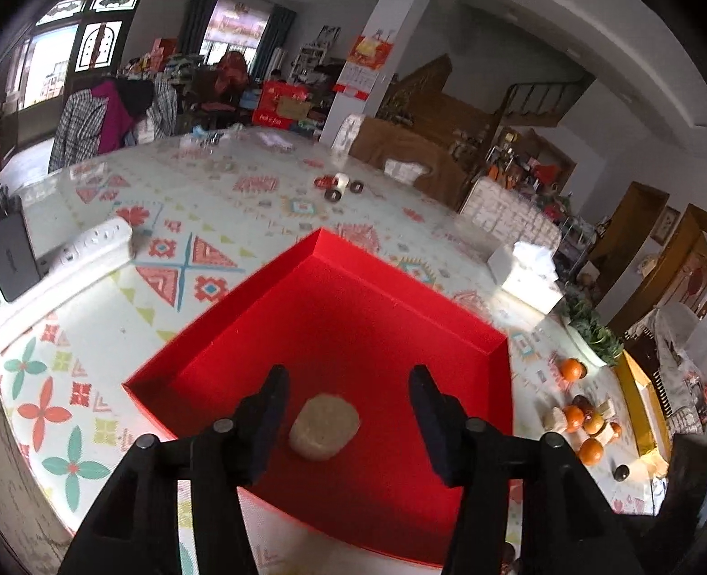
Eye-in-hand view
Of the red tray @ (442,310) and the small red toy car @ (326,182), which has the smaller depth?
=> The red tray.
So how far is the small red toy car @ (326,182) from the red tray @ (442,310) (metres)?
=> About 0.316 m.
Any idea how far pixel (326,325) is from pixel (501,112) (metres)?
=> About 4.263 m.
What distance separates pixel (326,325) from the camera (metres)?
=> About 0.231 m.
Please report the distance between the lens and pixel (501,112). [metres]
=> About 2.939 m.
